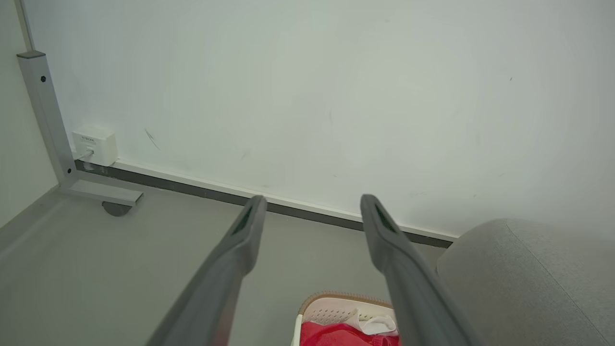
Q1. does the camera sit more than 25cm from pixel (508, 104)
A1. Yes.

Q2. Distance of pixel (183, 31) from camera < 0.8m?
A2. Yes.

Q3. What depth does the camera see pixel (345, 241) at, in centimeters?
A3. 80.4

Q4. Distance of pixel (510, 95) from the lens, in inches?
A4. 23.6

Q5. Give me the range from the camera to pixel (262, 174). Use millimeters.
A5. 735

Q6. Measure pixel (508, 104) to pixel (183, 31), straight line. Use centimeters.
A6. 83.1

